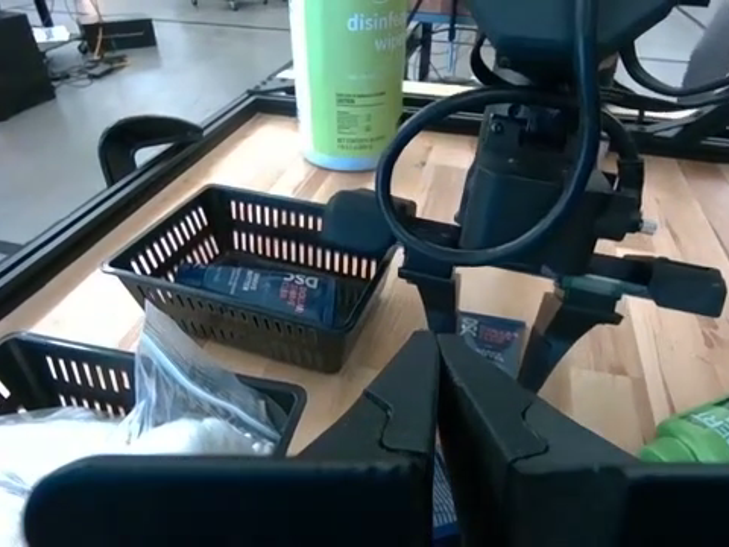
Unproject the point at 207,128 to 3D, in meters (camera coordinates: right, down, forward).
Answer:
(-0.171, -0.158, 0.545)

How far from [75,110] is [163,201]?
319.7 cm

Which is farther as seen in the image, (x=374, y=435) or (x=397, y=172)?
(x=397, y=172)

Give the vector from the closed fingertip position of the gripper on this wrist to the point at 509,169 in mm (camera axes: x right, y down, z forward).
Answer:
(38, -58, 69)

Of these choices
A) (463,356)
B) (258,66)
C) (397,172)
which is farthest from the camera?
(258,66)

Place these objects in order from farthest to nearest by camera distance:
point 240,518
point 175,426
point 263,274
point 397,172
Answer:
point 397,172
point 263,274
point 175,426
point 240,518

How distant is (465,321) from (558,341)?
89mm

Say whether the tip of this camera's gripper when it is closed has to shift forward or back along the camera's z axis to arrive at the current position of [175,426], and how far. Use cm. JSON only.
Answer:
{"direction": "forward", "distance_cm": 5.6}

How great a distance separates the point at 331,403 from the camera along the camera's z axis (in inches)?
10.80

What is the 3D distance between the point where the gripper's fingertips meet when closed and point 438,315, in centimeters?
14.0

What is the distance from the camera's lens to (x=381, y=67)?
0.449m

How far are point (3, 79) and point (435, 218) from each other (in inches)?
135.15

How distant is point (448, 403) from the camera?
86 millimetres

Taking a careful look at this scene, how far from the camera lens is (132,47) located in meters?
4.014

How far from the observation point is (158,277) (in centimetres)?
32.4

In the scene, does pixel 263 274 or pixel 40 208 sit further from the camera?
pixel 40 208

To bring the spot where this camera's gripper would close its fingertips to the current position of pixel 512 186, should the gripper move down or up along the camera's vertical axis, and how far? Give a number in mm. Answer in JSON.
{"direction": "up", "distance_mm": 52}

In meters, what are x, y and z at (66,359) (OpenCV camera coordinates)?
(-0.143, 0.041, 0.242)

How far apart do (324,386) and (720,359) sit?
0.807ft

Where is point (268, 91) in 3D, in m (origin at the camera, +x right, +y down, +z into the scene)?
(-0.123, -0.234, 0.641)

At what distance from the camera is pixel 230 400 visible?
0.640ft

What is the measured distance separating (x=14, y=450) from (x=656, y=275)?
0.261 meters

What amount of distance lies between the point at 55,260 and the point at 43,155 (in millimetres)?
2674

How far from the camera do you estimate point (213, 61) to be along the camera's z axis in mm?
3895

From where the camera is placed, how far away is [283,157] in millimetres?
530

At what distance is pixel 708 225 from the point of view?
1.365 ft
